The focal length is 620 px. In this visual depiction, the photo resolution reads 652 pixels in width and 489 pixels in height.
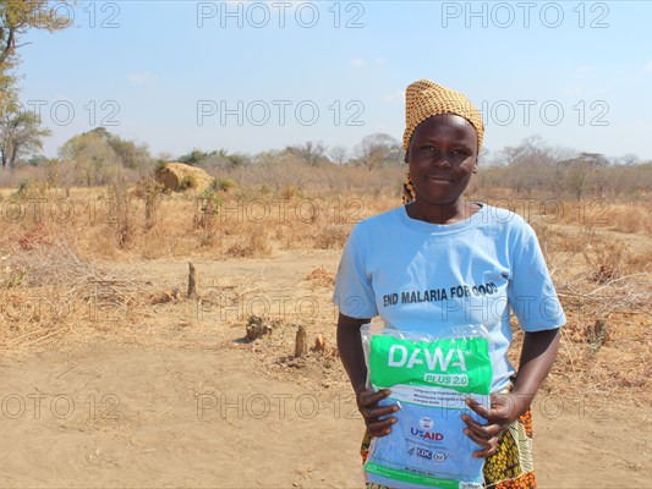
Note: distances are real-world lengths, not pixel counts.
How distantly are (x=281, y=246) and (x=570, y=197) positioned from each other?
12.1m

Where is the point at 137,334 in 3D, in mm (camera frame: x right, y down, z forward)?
(-1651, 787, 5382)

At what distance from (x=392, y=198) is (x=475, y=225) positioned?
741 inches

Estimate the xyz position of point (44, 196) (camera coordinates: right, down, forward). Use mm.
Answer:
(-4833, -830, 10530)

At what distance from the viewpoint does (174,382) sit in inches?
172

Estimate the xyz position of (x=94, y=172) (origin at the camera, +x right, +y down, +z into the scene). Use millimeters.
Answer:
(-7013, -2171, 18616)

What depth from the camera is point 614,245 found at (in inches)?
331

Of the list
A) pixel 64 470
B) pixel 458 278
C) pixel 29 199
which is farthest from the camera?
pixel 29 199

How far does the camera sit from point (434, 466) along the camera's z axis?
130 centimetres

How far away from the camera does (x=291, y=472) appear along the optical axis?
3256mm

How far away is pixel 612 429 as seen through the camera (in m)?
3.76

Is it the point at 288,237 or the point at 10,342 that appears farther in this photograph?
the point at 288,237

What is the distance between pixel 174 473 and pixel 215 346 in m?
1.95

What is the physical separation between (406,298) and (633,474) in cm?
261

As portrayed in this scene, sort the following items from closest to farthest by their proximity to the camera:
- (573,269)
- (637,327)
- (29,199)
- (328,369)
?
1. (328,369)
2. (637,327)
3. (573,269)
4. (29,199)

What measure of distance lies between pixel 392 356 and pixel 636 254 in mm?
8953

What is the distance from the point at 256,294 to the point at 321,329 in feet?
5.19

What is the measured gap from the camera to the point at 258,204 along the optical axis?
15258 mm

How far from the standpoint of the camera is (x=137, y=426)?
372 cm

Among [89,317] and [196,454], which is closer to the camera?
[196,454]

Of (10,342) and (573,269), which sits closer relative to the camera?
(10,342)

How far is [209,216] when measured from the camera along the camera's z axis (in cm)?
1142

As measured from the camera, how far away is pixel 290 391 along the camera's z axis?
426cm
